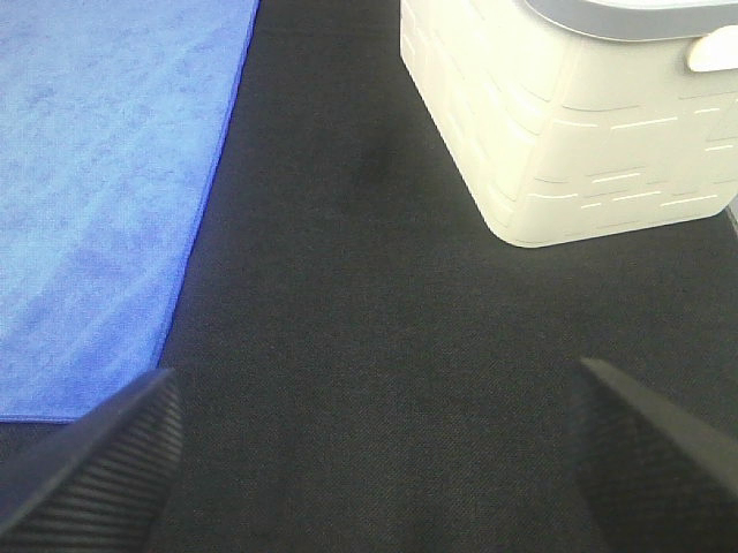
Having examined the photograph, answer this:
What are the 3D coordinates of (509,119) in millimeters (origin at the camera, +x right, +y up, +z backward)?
(89, 87, -367)

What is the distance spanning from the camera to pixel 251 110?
55.7 centimetres

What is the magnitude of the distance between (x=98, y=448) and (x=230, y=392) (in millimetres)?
304

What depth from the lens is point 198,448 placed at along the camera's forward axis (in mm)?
357

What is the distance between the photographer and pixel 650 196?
16.52 inches

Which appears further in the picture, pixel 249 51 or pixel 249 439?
pixel 249 51

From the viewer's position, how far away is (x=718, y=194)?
0.44m

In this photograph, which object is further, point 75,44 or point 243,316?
point 75,44

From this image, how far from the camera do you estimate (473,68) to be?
0.41m

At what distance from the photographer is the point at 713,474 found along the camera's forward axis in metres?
0.08

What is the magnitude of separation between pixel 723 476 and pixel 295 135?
496 millimetres

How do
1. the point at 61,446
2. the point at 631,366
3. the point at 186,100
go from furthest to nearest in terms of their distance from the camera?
1. the point at 186,100
2. the point at 631,366
3. the point at 61,446

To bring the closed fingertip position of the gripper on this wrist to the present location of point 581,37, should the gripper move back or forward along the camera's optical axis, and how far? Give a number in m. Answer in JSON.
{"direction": "forward", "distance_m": 0.168}

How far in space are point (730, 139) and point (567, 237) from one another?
12.2 cm

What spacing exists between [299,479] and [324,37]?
47.4cm

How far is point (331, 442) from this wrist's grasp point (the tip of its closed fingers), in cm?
25.6

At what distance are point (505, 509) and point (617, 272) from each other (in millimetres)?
205

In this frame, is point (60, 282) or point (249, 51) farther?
point (249, 51)

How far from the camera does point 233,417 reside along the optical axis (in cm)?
36.9

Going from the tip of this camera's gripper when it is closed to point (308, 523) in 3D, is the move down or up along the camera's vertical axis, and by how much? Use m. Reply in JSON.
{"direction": "down", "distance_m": 0.121}

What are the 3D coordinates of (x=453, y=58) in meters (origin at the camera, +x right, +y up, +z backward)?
(0.064, 0.151, -0.440)

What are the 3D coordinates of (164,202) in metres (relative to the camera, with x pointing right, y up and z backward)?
(-0.170, 0.045, -0.481)

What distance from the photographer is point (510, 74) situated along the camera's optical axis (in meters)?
0.35

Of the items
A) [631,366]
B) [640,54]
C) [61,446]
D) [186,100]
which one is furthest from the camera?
[186,100]

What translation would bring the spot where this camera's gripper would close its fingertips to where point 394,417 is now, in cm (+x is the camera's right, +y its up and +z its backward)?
(1.6, -7.2, -25.1)

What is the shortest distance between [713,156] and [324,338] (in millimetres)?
291

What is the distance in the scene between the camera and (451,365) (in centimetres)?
39.4
